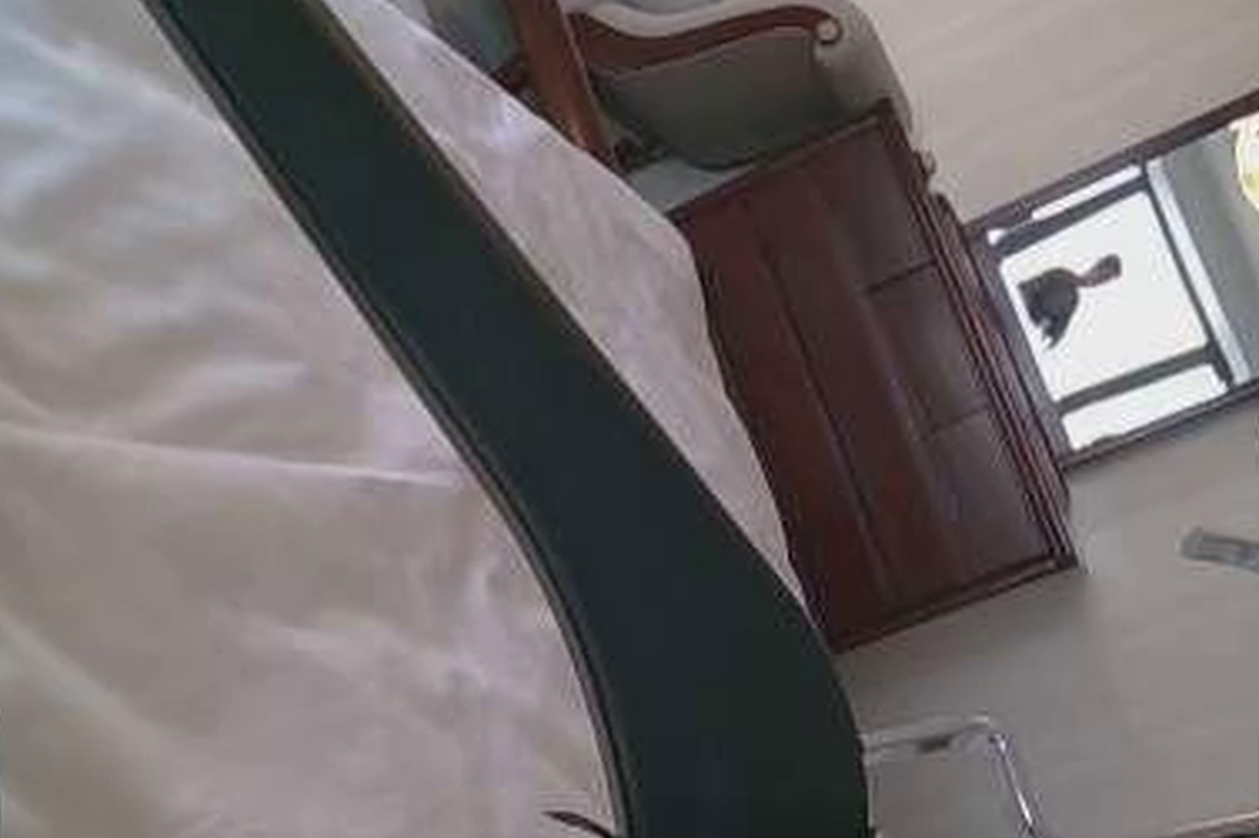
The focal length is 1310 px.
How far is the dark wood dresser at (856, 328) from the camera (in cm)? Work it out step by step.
Real span ≈ 113.0 cm
Edge pixels: (790, 154), (961, 603)
Span in pixels = √((961 - 790)² + (603 - 154)²) = 480 px
Distance = focal length × real span / span in pixels = 1310 × 113.0 / 480 = 308.4 cm
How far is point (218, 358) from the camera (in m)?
0.652
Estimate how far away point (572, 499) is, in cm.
19.1
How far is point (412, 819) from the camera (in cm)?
65.9
